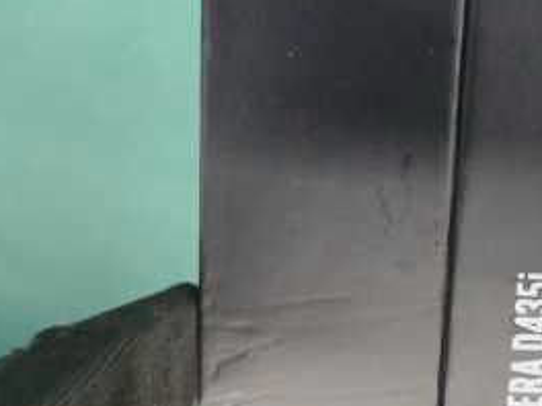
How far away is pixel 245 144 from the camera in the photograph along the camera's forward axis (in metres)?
0.16

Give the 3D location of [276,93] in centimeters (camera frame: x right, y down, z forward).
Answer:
(0.1, -1.3, 15.4)

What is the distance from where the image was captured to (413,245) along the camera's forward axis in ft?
0.53

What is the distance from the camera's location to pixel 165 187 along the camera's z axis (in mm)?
503

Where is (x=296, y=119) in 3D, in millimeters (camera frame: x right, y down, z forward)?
(3, -10, 155)

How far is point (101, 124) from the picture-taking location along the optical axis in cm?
50.1

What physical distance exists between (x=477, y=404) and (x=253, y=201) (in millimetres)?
39

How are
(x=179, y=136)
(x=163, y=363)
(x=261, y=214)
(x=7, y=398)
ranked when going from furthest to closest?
(x=179, y=136)
(x=261, y=214)
(x=163, y=363)
(x=7, y=398)

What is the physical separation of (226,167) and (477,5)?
0.03 m

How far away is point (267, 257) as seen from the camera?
0.532 ft

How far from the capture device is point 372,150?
0.515 feet

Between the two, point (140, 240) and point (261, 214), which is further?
point (140, 240)

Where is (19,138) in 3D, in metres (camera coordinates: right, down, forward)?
(-0.093, -0.024, 0.509)

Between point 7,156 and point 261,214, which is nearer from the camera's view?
point 261,214

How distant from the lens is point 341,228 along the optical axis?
16.1 cm

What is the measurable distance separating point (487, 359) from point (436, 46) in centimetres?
4.1

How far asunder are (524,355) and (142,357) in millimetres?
56

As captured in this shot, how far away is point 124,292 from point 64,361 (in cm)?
39.8

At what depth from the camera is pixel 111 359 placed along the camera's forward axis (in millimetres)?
123

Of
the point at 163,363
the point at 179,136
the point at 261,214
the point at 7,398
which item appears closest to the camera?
the point at 7,398

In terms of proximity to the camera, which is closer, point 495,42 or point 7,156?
point 495,42

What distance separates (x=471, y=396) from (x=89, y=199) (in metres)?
0.36

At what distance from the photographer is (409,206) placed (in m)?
0.16
